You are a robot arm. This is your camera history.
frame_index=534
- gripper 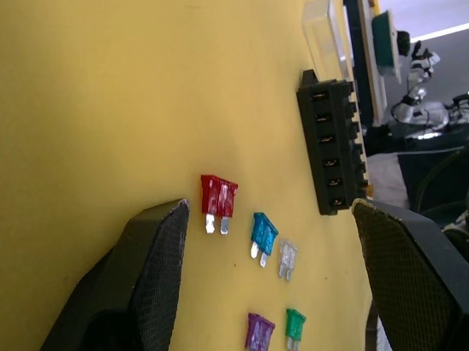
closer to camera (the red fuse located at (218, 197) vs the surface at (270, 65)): the red fuse located at (218, 197)
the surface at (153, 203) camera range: 0.088 metres
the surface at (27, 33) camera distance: 0.064 metres
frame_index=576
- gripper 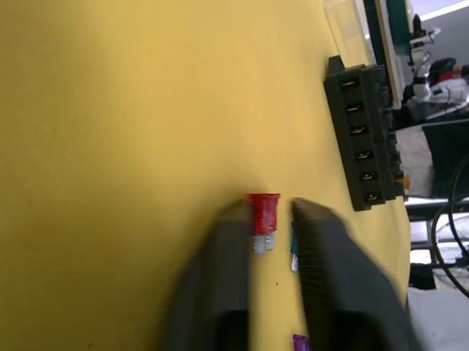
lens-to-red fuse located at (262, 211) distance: 0.098 metres
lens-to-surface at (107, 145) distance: 0.061 metres
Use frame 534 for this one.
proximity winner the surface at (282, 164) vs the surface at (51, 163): the surface at (51, 163)
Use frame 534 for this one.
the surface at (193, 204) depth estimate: 0.104 metres
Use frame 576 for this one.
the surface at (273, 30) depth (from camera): 0.141 metres
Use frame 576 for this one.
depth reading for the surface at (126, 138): 0.065 metres
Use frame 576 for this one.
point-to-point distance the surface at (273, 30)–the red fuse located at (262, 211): 0.083 metres
